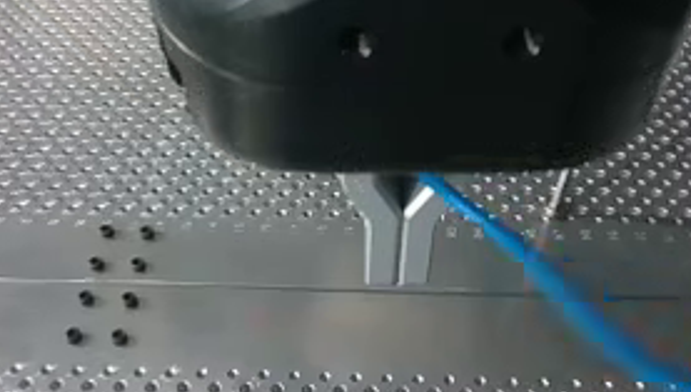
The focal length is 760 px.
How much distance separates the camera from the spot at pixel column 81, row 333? 50.5 centimeters
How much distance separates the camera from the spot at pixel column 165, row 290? 52.9 centimeters
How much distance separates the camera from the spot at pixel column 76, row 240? 55.9 centimeters
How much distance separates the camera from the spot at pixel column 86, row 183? 59.9 centimeters
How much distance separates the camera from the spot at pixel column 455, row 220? 57.7 centimeters
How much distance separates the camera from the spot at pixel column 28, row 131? 63.9 centimeters
